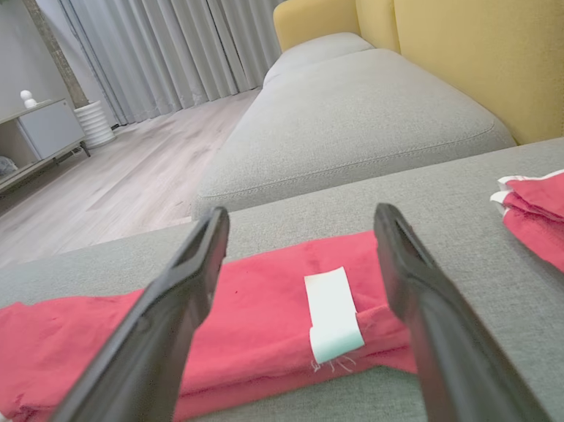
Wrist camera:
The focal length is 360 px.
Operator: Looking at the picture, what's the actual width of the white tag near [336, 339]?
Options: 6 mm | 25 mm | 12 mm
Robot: 25 mm
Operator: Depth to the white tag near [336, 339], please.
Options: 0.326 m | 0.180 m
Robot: 0.180 m
